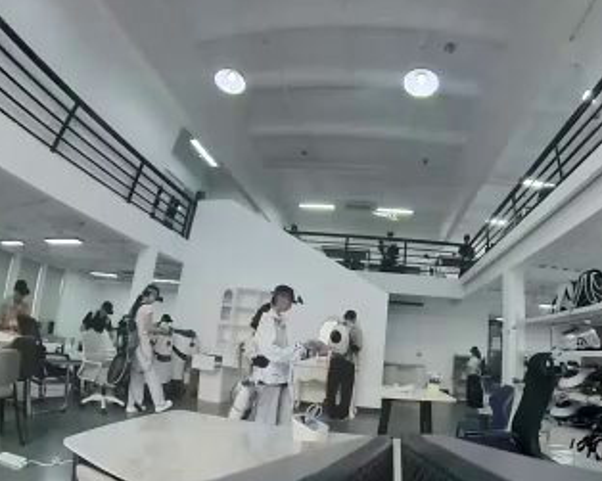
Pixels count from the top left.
(1) How do the spot at (426,108) and the table at (185,449) compare, which is closer to the camera? If it isn't there, say "not visible".
Solution: the table at (185,449)
